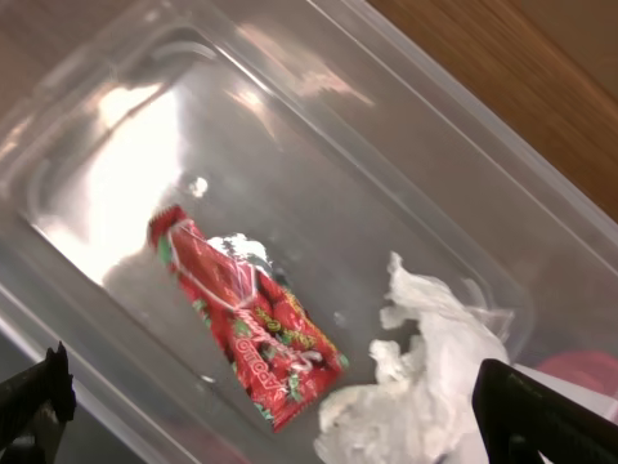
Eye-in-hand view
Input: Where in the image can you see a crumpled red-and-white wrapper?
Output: 249,324
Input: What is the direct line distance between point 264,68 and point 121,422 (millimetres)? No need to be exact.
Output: 227 mm
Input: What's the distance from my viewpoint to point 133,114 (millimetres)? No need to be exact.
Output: 251 mm
